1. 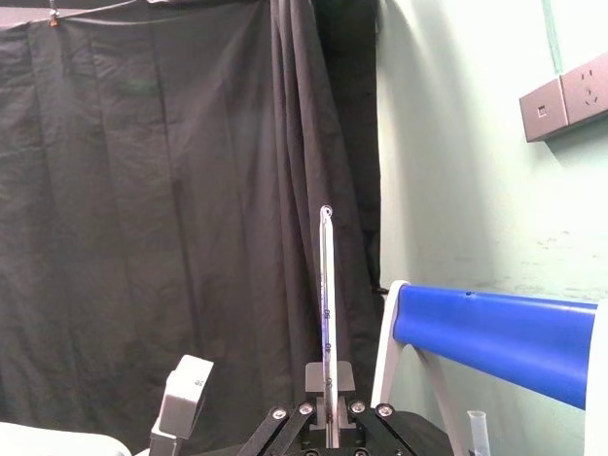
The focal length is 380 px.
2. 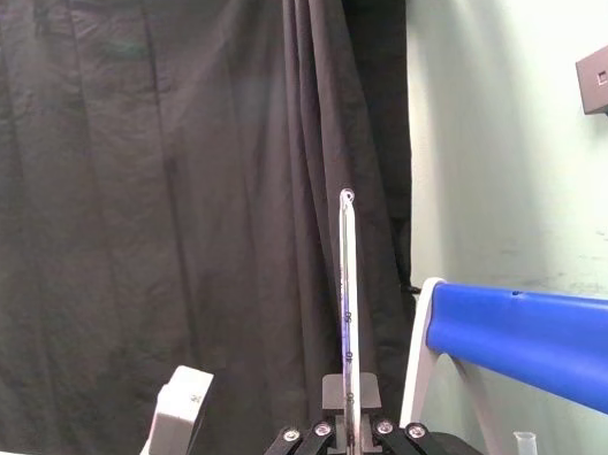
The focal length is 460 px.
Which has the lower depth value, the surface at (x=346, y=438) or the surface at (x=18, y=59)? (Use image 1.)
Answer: the surface at (x=346, y=438)
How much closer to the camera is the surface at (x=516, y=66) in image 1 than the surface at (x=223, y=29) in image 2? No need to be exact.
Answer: 17 inches
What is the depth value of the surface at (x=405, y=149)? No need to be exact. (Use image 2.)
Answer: roughly 46 inches
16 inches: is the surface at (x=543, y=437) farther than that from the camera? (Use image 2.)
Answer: yes
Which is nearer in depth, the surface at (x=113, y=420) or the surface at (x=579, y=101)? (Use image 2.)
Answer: the surface at (x=579, y=101)
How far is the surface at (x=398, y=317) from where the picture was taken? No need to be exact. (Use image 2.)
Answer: roughly 35 inches
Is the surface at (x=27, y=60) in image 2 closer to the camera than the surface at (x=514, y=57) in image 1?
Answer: no
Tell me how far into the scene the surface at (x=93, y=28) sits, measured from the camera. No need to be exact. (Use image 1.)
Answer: roughly 47 inches
